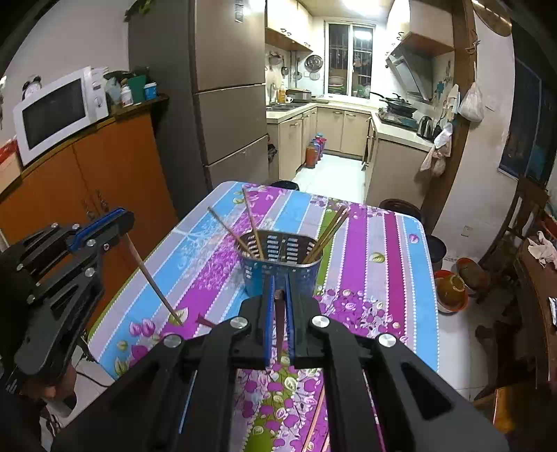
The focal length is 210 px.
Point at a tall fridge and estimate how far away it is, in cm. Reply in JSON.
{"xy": [211, 101], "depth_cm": 78.4}
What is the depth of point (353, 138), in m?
2.76
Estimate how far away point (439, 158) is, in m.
1.09
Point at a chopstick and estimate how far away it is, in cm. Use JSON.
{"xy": [238, 240], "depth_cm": 37.4}
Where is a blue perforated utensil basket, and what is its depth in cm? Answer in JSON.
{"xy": [292, 248], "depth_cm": 41.3}
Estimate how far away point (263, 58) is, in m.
0.96
